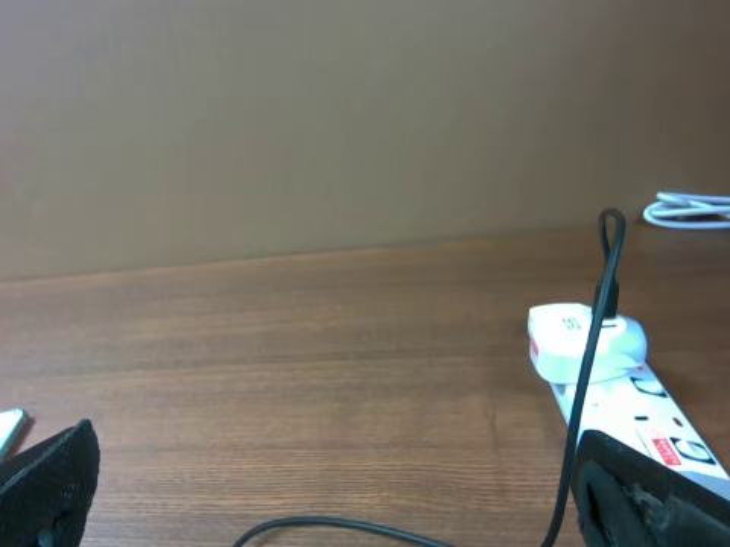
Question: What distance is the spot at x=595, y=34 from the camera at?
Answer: I'd say 52.5 centimetres.

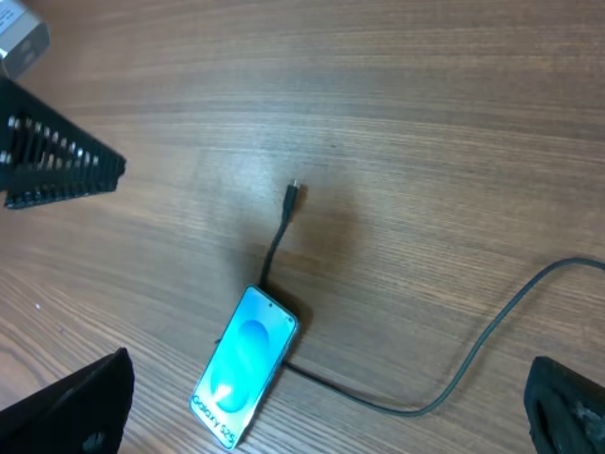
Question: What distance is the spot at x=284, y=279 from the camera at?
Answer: I'd say 39.9 centimetres.

